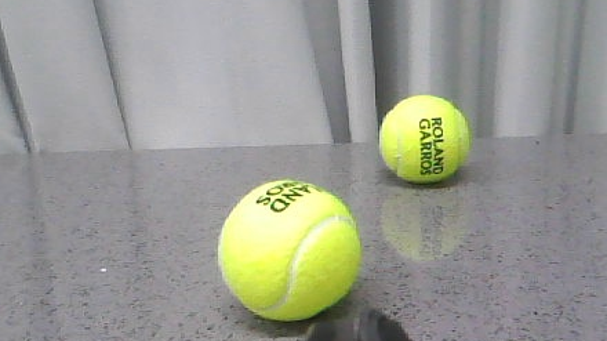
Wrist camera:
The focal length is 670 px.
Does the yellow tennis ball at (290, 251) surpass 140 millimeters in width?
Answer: no
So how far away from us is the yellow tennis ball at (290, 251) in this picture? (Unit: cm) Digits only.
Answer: 30.1
